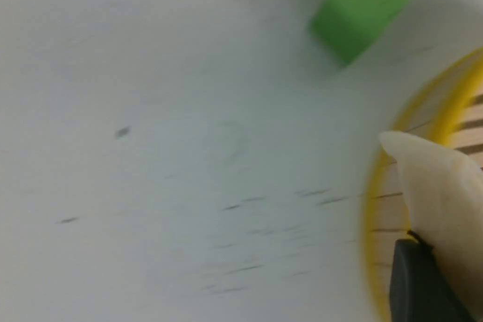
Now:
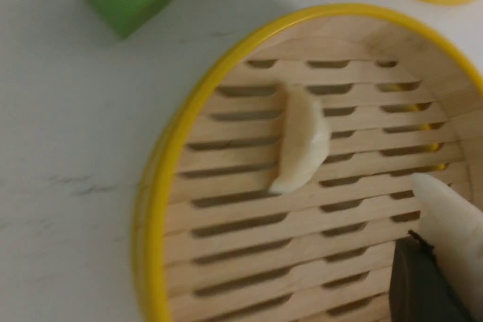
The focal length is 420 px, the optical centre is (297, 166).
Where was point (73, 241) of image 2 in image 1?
[350, 235]
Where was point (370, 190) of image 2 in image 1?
out of view
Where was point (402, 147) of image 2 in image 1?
out of view
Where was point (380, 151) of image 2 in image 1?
out of view
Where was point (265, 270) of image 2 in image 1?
out of view
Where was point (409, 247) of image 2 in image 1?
on the gripper
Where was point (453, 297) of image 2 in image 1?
on the gripper
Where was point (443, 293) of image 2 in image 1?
on the gripper
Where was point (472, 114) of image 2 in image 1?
out of view
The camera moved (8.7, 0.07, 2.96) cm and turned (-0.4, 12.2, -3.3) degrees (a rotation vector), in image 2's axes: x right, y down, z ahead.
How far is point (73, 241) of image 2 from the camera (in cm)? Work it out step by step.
Match in image 1: (350, 235)
Lens distortion: small
With the camera's turn undone = (350, 235) rotated by (0.4, -12.2, 3.3) degrees = (256, 232)
Shift in x = 256 - 73 = 183 px
Pixels from centre = 256 - 297 = -41 px
Depth = (focal length · move right - pixels from centre · move ahead) / shift = (420 · 8.7 - (-41) · 2.96) / 183 = (3654 - (-121.36)) / 183 = 3775.36 / 183 = 20.6 cm
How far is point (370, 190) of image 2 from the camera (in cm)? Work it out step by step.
Match in image 1: out of view, so can't triangulate
Depth ≈ 24.9 cm
